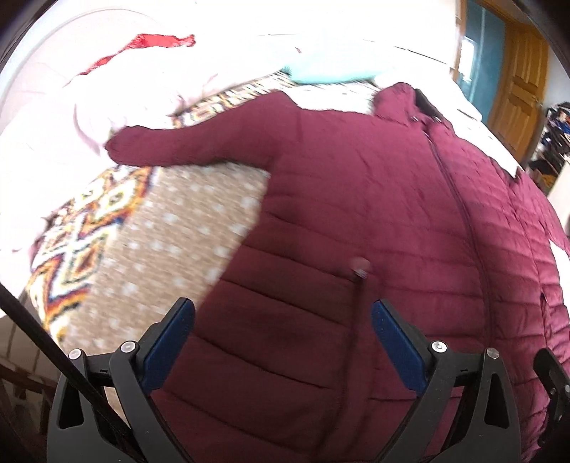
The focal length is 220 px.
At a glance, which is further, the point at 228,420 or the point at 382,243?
the point at 382,243

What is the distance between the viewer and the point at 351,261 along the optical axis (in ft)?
0.553

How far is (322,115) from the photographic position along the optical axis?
0.317m

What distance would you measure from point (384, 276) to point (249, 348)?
0.114 metres

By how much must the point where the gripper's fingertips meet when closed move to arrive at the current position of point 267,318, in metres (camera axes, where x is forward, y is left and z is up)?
(0.009, 0.010, -0.019)

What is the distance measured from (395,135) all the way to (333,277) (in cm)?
28.9

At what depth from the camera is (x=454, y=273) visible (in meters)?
0.151

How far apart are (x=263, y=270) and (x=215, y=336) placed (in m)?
0.060

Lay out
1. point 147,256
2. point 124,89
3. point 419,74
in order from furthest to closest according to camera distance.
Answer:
point 419,74 → point 124,89 → point 147,256

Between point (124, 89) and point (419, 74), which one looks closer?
point (124, 89)

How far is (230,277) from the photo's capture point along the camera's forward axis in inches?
6.18

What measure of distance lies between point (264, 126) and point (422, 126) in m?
0.316

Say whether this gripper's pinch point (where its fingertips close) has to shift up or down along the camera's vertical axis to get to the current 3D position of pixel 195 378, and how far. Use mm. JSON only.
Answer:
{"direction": "down", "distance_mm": 55}

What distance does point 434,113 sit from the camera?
0.319 metres

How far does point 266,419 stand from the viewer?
9.7cm

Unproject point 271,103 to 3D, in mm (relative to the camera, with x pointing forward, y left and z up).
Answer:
(285, 18, 201)

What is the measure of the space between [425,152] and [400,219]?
0.619ft

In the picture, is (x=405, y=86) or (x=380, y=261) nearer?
(x=380, y=261)

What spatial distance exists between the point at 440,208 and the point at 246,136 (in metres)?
0.253

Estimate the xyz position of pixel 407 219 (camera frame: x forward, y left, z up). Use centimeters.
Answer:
(19.2, -12.2, 1.8)

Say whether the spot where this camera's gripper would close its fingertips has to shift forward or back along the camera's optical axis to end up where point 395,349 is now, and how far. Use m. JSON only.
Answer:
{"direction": "back", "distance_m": 0.051}

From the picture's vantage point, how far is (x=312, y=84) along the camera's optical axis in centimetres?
62.8

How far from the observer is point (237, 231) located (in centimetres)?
21.3

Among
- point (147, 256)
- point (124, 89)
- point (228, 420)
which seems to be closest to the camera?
point (228, 420)

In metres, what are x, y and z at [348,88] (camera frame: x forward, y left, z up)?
(0.610, -0.227, 0.520)

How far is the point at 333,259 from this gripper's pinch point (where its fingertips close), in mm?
59

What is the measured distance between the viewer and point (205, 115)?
0.474 m
